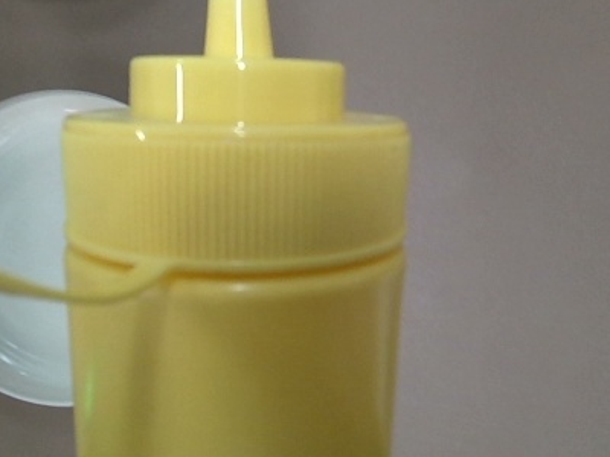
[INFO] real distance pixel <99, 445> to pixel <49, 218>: 33 cm
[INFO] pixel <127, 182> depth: 7 cm
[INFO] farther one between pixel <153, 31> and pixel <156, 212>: pixel <153, 31>
